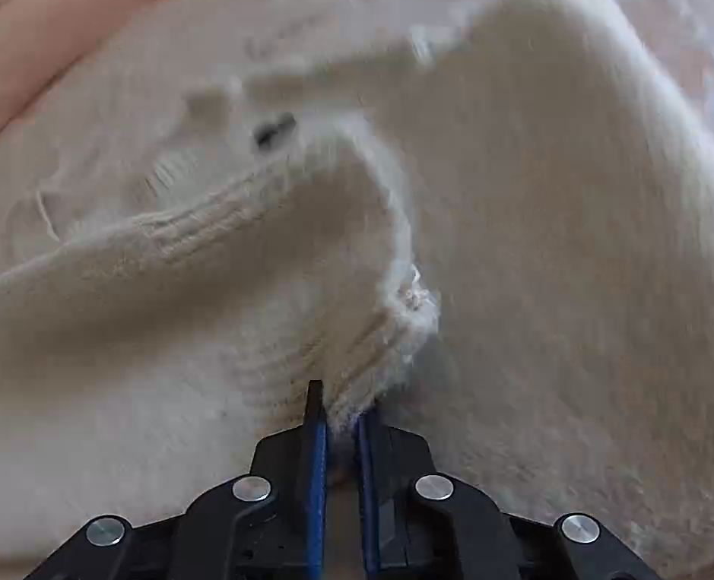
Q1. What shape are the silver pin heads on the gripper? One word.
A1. Round

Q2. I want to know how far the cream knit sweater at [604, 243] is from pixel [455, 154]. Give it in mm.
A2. approx. 55 millimetres

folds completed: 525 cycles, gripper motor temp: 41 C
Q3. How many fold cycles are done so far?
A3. 525 fold cycles are done.

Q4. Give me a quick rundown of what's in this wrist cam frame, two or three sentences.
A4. A two-jaw gripper at the bottom of the frame has its tips at the edge of a soft beige fabric. The fabric is draped and folded across most of the view, with a ribbed edge and a small dark spot near the top. The image is a bit blurry.

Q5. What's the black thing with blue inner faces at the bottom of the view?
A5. It's the gripper, with its two jaws.

